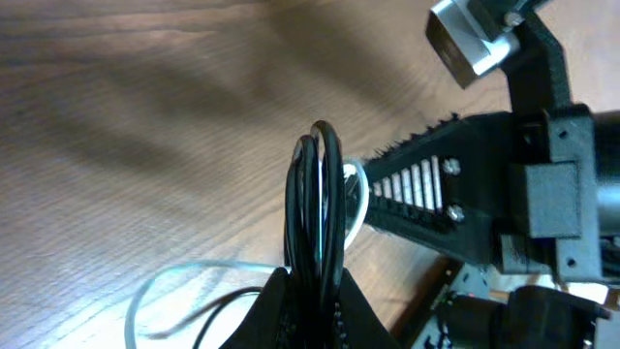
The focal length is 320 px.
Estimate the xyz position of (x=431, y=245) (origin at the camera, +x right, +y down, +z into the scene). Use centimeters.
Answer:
(5.5, 3.2, 14.5)

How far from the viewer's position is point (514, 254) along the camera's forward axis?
0.407 feet

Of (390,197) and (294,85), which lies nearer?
(390,197)

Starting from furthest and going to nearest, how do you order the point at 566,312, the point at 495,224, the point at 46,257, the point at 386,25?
1. the point at 386,25
2. the point at 566,312
3. the point at 46,257
4. the point at 495,224

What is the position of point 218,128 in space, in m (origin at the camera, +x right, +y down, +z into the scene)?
(-0.083, -0.042, 0.279)

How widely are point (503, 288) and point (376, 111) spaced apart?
0.33 m

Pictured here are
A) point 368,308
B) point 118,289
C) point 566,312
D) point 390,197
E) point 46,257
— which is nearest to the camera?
point 368,308

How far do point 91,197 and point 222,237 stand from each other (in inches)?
3.93

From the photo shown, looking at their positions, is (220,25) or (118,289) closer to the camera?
(118,289)

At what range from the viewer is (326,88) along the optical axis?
1.184 feet

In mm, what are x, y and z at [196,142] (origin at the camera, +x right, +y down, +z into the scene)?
(-98, -28, 266)

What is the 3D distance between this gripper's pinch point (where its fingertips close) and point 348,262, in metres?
0.26

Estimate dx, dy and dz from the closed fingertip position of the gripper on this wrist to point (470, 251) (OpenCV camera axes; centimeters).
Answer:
(7.0, 0.0, 4.2)

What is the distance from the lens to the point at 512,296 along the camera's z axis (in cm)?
32.5

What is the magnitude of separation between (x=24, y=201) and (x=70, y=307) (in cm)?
7.4

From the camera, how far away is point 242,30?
0.31 m

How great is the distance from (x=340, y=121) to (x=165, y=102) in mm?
189

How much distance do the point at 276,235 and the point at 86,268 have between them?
0.15m

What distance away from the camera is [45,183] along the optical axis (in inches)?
8.05

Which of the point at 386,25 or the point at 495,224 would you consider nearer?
the point at 495,224

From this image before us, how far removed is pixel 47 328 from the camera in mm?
196

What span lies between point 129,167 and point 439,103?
1.453ft

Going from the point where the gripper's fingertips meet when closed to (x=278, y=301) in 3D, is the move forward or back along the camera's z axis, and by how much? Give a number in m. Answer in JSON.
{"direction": "back", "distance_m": 0.024}

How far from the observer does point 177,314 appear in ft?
0.79

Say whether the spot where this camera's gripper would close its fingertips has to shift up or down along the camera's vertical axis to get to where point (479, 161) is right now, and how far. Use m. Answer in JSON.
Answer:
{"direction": "up", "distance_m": 0.040}

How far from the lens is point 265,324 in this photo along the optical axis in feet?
0.20

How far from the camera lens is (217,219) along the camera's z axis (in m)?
0.27
